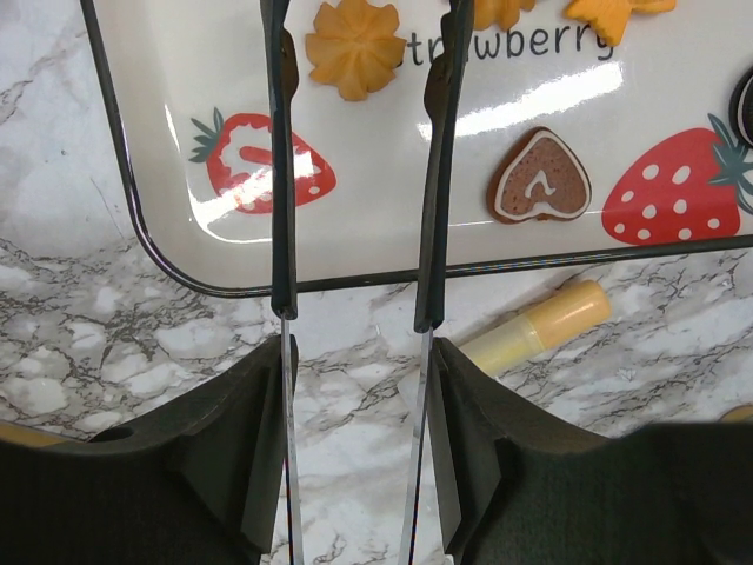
Q1. Is it accurate to tell a viewer of this photo that the brown heart cookie at pixel (539, 183) sits on the left side of the flower cookie at pixel (354, 50)?
A1. No.

Q2. In a top-bottom mirrored copy of this photo, which side shows the tray at pixel (179, 61), left or right?
A2. Left.

Q3. Would pushing the brown heart cookie at pixel (539, 183) to the right, as seen from the camera, move it toward the flower cookie at pixel (354, 50)?
A3. No.

